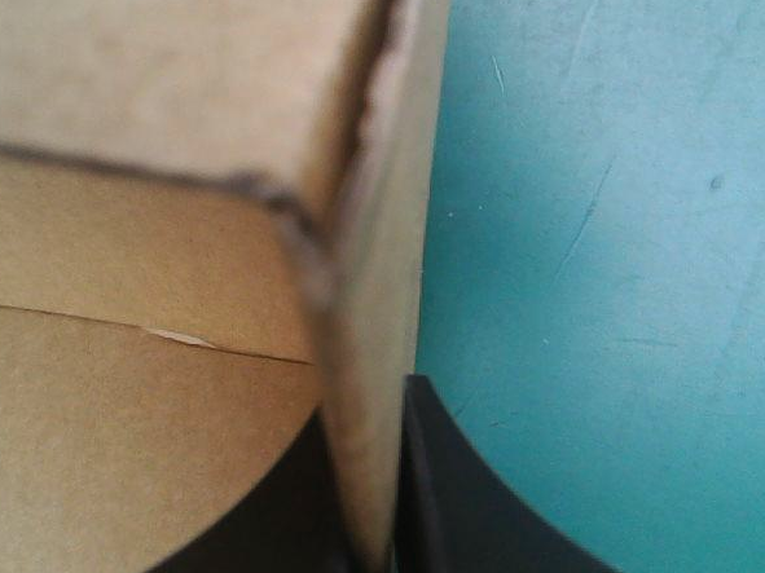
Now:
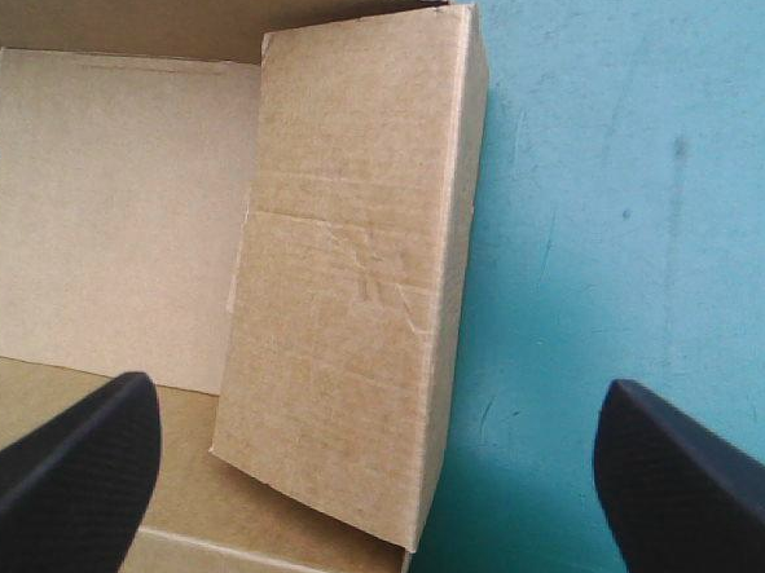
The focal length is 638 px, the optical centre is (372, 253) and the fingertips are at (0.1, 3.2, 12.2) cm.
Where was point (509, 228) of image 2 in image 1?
[539, 174]
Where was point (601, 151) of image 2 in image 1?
[703, 80]
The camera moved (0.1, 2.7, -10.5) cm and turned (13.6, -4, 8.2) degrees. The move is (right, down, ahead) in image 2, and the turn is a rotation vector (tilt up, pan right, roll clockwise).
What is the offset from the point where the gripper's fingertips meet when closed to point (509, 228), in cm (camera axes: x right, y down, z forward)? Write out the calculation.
In image 1: (539, 174)
Lens distortion: small
Without the rotation = (539, 174) rotated by (-13.6, 4, -8.2) degrees = (584, 299)
Parallax in x = 584 - 509 = 75 px
Pixels from centre = 584 - 372 = 212 px
Depth = (focal length · move right - pixels from centre · move ahead) / parallax = (638 · 0.1 - 212 · (-10.5)) / 75 = (63.8 - (-2226)) / 75 = 2289.8 / 75 = 30.5 cm
Right of the camera = (x - centre x) · depth / focal length = (509 - 372) · 30.5 / 638 = 6.5 cm
Down from the camera = (y - centre y) · depth / focal length = (228 - 253) · 30.5 / 638 = -1.2 cm
From the fingertips = (right, down, depth) - fingertips = (6.5, -1.2, 30.5) - (0.1, 3.2, 12.2) = (6.4, -4.4, 18.3) cm
If I closed now, would that point be between the fingertips? no
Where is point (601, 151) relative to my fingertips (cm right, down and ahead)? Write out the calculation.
In image 1: (703, 80)
Lens distortion: small
Without the rotation = (703, 80) rotated by (-13.6, 4, -8.2) degrees = (728, 184)
Parallax in x = 728 - 601 = 127 px
Pixels from centre = 728 - 372 = 356 px
Depth = (focal length · move right - pixels from centre · move ahead) / parallax = (638 · 0.1 - 356 · (-10.5)) / 127 = (63.8 - (-3738)) / 127 = 3801.8 / 127 = 29.9 cm
Right of the camera ≈ 10.6 cm
Down from the camera ≈ -4.7 cm
From the fingertips = (right, down, depth) - fingertips = (10.6, -4.7, 29.9) - (0.1, 3.2, 12.2) = (10.5, -7.9, 17.7) cm
If I closed now, would that point be between the fingertips? no
